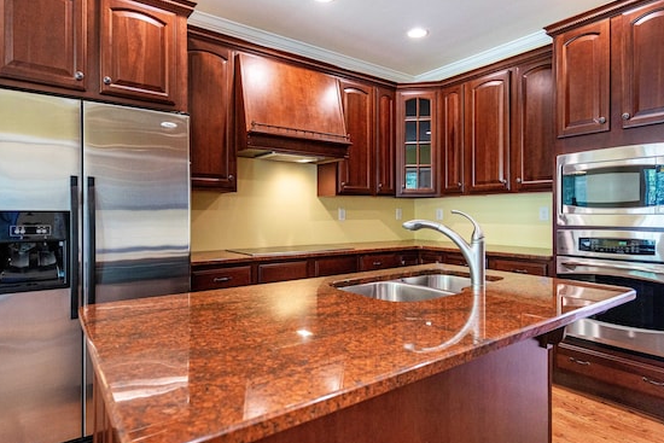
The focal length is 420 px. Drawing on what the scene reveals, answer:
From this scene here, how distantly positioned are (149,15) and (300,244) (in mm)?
2132

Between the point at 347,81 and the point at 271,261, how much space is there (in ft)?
5.76

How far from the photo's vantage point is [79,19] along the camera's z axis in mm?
2166

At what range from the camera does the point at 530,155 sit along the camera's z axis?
10.7 feet

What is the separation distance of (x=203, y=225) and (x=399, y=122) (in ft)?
6.67

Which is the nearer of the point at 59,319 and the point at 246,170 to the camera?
the point at 59,319

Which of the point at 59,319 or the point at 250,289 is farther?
the point at 59,319

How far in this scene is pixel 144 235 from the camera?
2.29 m

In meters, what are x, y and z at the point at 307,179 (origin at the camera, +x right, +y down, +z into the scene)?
(-0.23, -0.39, 3.88)

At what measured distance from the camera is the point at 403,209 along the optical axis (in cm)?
459

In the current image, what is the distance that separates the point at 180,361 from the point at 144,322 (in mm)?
360

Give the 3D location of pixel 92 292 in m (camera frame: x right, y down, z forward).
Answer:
(-1.21, 0.36, 2.16)

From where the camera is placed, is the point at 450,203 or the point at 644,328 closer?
the point at 644,328

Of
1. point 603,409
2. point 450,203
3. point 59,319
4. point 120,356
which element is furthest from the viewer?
point 450,203

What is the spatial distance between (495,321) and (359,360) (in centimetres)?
46

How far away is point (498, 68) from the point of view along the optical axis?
136 inches

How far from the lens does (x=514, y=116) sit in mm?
3350

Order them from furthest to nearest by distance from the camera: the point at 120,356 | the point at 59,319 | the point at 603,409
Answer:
the point at 603,409 > the point at 59,319 > the point at 120,356

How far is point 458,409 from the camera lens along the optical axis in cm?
118

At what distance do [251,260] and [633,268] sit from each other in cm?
237

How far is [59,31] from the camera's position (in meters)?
2.12

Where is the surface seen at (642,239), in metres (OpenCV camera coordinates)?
(1.82, 0.11, 2.41)

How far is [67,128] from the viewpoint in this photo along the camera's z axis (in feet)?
6.91
